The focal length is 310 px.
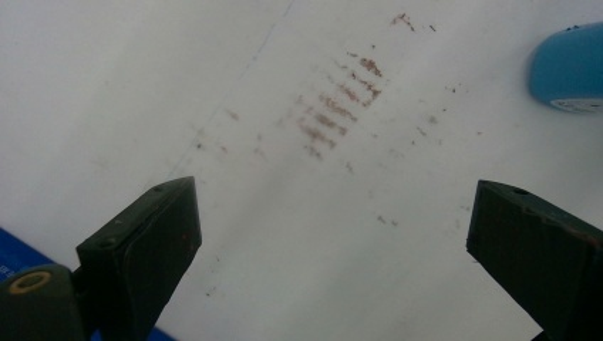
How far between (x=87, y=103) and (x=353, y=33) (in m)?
0.18

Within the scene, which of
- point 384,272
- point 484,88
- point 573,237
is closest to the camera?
point 573,237

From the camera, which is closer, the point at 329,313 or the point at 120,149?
the point at 120,149

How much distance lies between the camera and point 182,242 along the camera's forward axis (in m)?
0.09

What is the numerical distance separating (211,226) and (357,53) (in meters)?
0.16

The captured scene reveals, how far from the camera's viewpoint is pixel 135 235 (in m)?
0.06

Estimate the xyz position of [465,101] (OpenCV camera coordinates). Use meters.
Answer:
(0.113, -0.048, 0.211)

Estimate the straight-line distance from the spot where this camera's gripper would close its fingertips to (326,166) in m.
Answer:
0.11

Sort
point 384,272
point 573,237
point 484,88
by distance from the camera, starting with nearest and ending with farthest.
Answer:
point 573,237 < point 484,88 < point 384,272

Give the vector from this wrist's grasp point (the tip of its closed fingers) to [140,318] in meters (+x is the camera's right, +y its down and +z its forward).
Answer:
(-0.044, 0.024, -0.049)

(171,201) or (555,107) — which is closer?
(171,201)

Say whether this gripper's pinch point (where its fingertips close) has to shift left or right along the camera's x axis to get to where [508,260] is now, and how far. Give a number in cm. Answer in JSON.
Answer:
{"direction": "right", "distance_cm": 4.4}

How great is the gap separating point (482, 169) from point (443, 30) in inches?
4.01

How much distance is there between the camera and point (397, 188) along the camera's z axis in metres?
0.22

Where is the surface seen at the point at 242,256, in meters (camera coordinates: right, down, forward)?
(-0.045, 0.064, 0.231)

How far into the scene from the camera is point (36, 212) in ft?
0.73

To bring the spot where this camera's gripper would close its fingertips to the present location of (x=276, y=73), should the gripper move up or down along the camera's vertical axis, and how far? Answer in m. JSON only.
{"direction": "up", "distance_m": 0.072}

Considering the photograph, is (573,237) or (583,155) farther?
(583,155)

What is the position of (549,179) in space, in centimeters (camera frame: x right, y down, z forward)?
(18.3, 0.6, 22.6)

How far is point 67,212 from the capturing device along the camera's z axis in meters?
0.22

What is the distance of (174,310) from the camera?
0.783 feet

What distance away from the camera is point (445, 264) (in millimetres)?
241

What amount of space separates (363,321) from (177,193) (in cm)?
22.0

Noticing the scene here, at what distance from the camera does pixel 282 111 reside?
20.8 cm

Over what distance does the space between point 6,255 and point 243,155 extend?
185 millimetres

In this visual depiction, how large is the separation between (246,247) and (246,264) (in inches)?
0.55

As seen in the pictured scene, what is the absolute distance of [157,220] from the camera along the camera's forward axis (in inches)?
2.81
